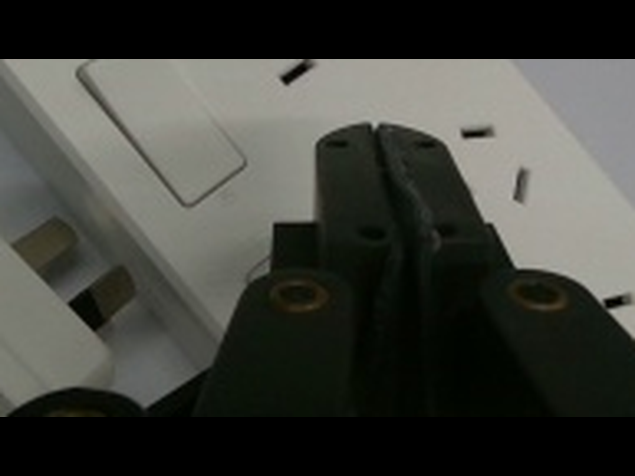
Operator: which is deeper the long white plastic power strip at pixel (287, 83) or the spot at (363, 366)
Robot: the long white plastic power strip at pixel (287, 83)
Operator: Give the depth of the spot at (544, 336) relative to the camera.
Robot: 68 mm
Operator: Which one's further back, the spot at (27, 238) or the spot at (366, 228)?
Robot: the spot at (27, 238)
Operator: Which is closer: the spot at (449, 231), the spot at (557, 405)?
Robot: the spot at (557, 405)
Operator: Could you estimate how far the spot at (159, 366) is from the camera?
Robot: 133 mm
